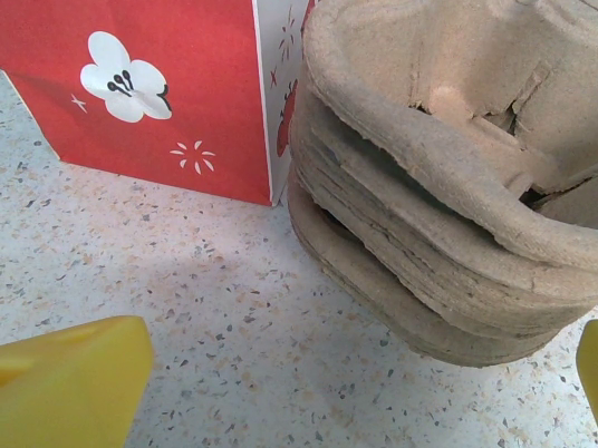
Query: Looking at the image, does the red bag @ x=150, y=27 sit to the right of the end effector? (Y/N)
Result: N
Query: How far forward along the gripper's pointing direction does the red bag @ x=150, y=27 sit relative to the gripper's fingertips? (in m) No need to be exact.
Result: About 0.08 meters
